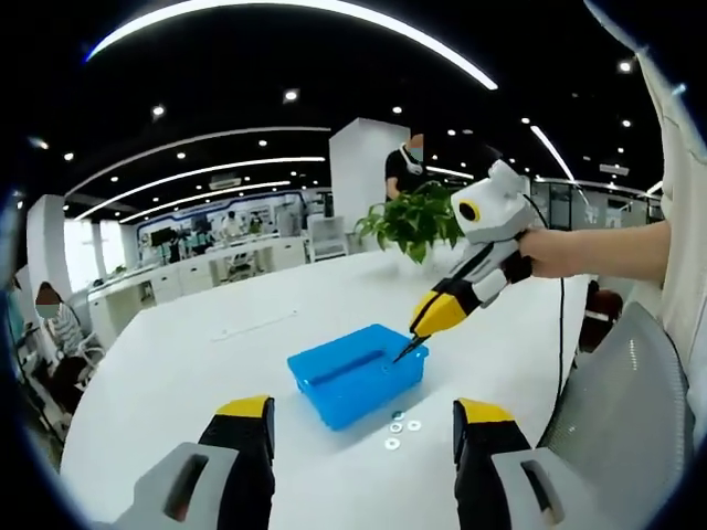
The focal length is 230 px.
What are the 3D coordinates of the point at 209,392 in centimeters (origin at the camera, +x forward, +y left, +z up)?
(29.6, 26.3, -17.5)

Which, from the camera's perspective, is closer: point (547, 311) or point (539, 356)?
point (539, 356)

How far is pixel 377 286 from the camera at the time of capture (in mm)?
749

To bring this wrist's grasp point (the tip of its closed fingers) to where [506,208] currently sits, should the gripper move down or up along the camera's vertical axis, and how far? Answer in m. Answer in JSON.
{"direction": "up", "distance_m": 0.135}

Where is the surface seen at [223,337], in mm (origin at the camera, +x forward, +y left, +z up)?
(479, 345, -119)

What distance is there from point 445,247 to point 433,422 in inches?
48.44

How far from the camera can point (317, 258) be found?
9.303 feet

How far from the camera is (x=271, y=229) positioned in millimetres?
4716

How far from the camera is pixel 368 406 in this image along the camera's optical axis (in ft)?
0.860

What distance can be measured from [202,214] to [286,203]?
1991 millimetres

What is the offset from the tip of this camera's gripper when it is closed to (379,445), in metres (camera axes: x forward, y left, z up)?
(0.101, -0.011, -0.117)

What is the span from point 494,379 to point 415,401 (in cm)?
12.6

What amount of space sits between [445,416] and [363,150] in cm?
333.7

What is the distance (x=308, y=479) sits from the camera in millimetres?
174

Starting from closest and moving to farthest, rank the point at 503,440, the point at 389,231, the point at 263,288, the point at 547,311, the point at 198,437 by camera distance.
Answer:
the point at 503,440, the point at 198,437, the point at 547,311, the point at 389,231, the point at 263,288

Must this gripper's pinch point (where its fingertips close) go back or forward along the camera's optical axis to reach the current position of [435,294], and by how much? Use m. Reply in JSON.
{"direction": "forward", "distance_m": 0.111}

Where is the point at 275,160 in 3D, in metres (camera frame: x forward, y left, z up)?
(3.987, 1.857, 2.604)

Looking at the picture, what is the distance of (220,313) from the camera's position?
0.628 metres

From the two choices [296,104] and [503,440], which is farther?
[296,104]

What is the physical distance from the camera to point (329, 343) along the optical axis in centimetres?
34.1

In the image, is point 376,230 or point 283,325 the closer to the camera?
point 283,325

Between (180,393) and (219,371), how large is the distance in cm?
9.3

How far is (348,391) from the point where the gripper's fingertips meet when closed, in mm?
210

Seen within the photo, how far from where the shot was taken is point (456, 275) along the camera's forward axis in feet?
0.769

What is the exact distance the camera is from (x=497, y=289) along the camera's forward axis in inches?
7.44

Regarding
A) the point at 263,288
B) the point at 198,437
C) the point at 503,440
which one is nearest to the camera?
the point at 503,440

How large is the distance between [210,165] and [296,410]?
5.027 meters
